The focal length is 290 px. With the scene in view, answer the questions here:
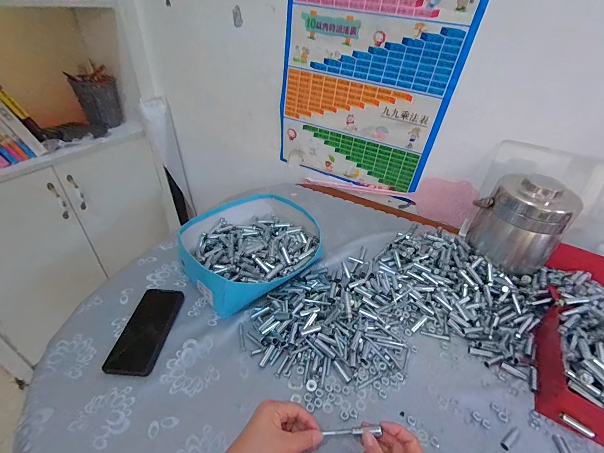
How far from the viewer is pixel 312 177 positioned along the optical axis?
3.325 ft

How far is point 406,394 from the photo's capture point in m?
0.472

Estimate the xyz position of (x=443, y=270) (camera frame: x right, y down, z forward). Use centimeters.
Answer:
(31.9, 9.9, 65.8)

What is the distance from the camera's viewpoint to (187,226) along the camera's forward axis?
2.110ft

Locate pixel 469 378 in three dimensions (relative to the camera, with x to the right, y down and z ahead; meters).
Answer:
(0.288, 0.262, 0.502)

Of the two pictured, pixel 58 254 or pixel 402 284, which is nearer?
pixel 402 284

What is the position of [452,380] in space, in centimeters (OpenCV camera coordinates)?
(25.6, 26.3, 49.9)

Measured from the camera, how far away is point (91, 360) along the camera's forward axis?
1.601 ft

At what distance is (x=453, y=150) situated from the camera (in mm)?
771

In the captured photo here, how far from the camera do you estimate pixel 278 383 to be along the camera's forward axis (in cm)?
47.5

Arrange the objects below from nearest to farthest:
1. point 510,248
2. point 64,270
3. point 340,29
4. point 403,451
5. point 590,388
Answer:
point 403,451 → point 590,388 → point 510,248 → point 340,29 → point 64,270

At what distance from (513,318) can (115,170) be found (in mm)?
1336

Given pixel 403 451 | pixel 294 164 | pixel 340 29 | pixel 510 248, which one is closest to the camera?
pixel 403 451

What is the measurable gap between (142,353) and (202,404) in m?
0.139

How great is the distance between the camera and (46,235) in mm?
1031

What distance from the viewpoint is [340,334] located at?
1.708 feet

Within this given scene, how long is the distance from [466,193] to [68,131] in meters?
1.379

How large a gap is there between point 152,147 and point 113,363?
979 millimetres

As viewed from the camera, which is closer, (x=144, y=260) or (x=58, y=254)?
(x=144, y=260)

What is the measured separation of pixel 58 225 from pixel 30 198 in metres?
0.140

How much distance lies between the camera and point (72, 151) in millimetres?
1002

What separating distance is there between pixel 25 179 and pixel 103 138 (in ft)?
0.897
